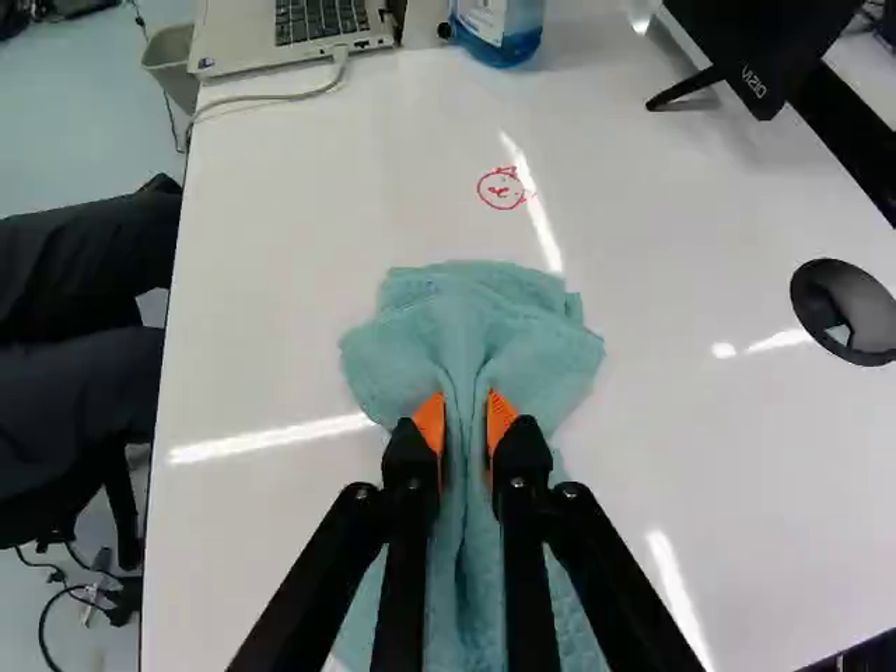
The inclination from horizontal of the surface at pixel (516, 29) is 88 deg.
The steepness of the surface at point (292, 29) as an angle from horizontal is 2 deg.
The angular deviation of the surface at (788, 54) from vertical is 3 deg.
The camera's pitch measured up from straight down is 24 deg.
